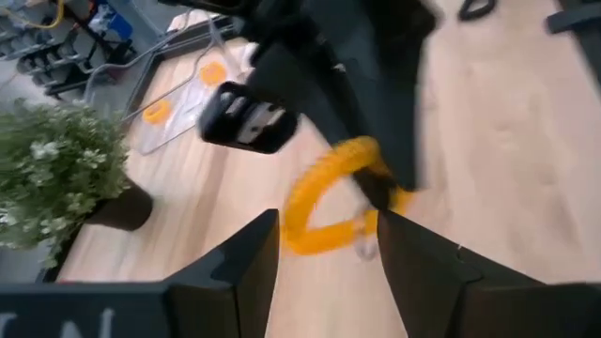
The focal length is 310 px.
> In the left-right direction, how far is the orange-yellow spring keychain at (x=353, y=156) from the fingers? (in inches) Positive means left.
-0.3
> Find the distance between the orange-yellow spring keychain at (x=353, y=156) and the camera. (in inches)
4.1
